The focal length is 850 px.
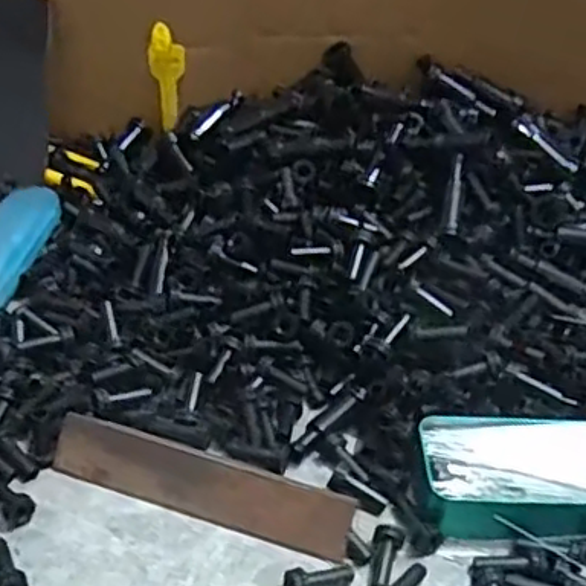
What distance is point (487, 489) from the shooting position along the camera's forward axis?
49.8 cm

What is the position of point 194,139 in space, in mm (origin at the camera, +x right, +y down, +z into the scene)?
(-84, -129, 730)

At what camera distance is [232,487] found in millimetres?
484

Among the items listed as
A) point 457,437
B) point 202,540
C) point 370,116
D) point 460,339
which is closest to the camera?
point 202,540

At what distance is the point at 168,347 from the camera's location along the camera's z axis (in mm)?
579

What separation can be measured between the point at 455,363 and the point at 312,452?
0.381 feet

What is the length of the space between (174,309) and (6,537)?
0.199 m

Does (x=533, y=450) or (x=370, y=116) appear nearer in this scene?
(x=533, y=450)

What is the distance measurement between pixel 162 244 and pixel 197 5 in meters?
0.251

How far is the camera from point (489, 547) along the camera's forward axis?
49.2 cm

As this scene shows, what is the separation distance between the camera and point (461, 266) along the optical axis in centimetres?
62.8

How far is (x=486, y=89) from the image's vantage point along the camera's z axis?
30.22 inches

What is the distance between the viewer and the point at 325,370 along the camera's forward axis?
0.586 metres

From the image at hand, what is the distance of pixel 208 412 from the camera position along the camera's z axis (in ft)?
1.796

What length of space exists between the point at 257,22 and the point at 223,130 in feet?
0.417

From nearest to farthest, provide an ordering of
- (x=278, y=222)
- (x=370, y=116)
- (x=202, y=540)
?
(x=202, y=540), (x=278, y=222), (x=370, y=116)

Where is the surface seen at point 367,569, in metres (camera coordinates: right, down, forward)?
(0.042, 0.155, 0.467)

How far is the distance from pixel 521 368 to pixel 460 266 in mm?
100

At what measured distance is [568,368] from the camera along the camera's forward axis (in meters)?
0.566

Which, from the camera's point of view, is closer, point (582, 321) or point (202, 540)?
point (202, 540)

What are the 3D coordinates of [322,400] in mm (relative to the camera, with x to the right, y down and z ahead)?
(20, 73, 576)

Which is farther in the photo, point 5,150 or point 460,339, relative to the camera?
point 5,150

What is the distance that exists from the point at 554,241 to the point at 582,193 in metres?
0.132
